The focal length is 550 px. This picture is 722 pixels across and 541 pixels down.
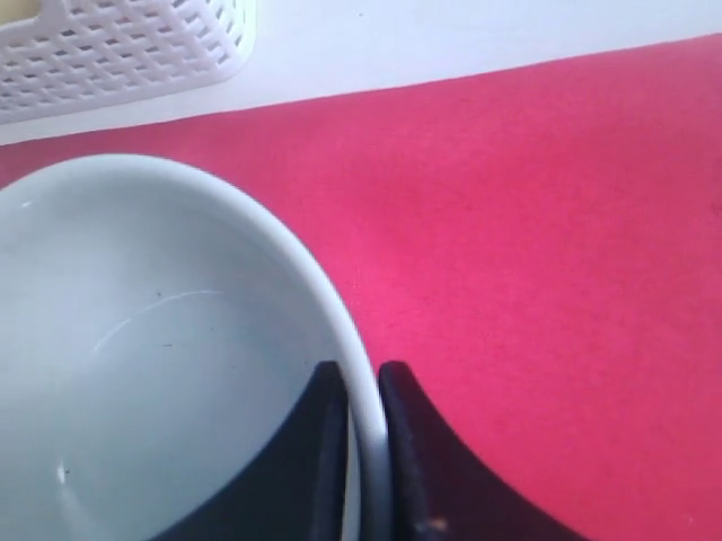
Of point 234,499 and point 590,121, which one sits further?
point 590,121

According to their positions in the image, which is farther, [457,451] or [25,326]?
[25,326]

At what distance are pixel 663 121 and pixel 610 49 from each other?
1.15 inches

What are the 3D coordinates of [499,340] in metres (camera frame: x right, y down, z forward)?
(0.038, 0.025, 0.150)

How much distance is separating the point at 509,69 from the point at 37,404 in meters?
0.153

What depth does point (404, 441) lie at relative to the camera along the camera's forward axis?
8.4 centimetres

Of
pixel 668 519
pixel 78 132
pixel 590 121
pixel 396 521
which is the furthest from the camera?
pixel 78 132

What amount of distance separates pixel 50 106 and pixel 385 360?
0.489 ft

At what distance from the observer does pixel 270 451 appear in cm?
8.2

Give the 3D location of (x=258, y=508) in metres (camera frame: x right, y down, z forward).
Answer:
(-0.012, 0.031, 0.066)

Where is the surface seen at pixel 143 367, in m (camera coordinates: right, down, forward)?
(-0.056, 0.031, 0.145)

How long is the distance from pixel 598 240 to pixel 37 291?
142 mm

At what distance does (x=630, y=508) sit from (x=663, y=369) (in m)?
0.035

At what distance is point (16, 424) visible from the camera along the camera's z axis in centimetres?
13.4

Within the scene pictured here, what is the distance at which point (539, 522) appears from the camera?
66mm

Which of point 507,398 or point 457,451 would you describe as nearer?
point 457,451

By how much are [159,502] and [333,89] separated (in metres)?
0.129

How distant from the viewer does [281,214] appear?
0.557 ft

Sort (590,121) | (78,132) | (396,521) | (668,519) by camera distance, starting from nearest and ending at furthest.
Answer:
(396,521) → (668,519) → (590,121) → (78,132)

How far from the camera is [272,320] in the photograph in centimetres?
14.2

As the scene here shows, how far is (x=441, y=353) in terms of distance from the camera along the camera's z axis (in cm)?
15.2

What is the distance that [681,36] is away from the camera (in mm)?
160

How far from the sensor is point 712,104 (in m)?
0.147
